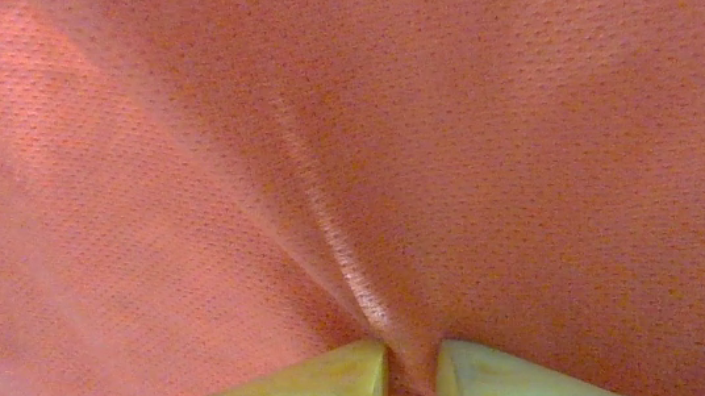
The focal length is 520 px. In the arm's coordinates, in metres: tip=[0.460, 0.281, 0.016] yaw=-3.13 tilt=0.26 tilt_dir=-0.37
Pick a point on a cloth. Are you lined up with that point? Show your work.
Cloth: pixel (508, 107)
Spot straight below the gripper: (420, 363)
Offset right in the image ≈ 0.014 m
Offset up in the image ≈ 0.050 m
Image right, in the arm's axes = (cos(yaw), sin(yaw)) = (cos(-3.13), sin(-3.13)) = (-1.000, -0.012)
Image up, in the arm's axes = (-sin(yaw), cos(yaw)) = (0.012, -1.000)
Move = offset right × image right + offset up × image up = 0.014 × (-1.000, -0.012) + 0.050 × (0.012, -1.000) = (-0.013, -0.050) m
Goal = tip + move = (0.460, 0.281) + (-0.013, -0.050) = (0.447, 0.231) m
Length of the move = √((-0.013)² + (-0.050)²) = 0.052 m
Lined up (within 0.02 m)? 0.052 ≥ 0.02, so no
